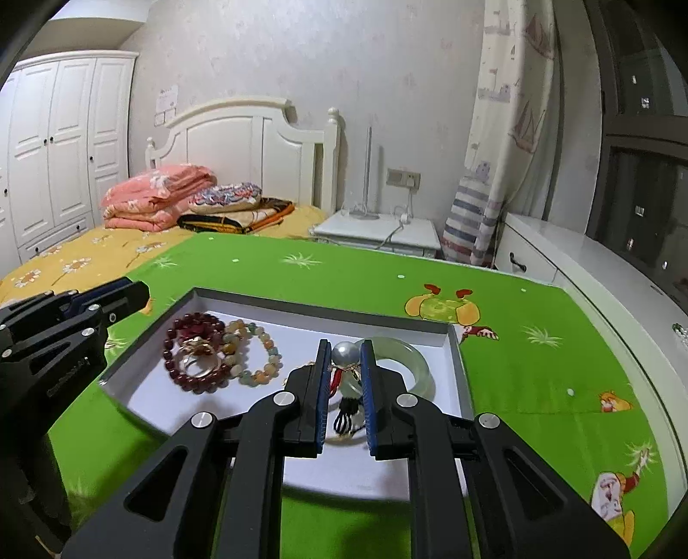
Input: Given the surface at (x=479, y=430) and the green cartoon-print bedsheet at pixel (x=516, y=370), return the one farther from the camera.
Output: the green cartoon-print bedsheet at pixel (x=516, y=370)
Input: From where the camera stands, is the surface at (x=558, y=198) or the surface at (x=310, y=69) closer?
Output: the surface at (x=558, y=198)
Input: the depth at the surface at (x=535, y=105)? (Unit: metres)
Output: 0.527 m
